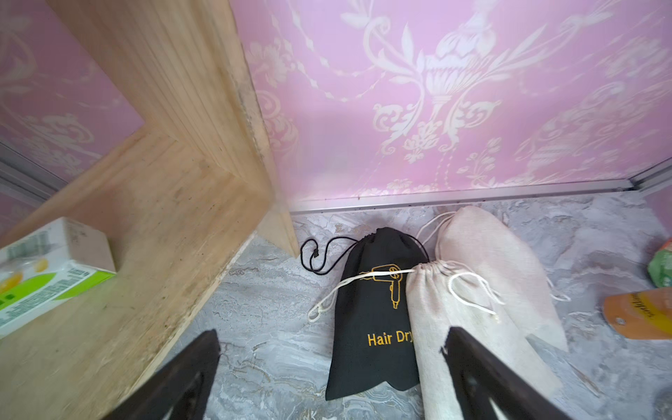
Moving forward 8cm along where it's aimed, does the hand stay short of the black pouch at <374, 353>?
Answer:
Yes.
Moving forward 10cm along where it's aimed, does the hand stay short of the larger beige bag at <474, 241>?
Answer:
Yes.
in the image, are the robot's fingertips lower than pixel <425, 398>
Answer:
No.
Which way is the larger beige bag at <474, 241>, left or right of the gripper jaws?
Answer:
right
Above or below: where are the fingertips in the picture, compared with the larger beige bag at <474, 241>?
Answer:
Below.
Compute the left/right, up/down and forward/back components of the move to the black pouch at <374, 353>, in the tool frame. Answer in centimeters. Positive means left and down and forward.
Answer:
(-5.6, 22.4, 13.9)
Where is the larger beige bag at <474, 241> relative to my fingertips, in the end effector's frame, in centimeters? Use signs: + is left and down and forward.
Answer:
(-24.4, 14.6, 27.4)
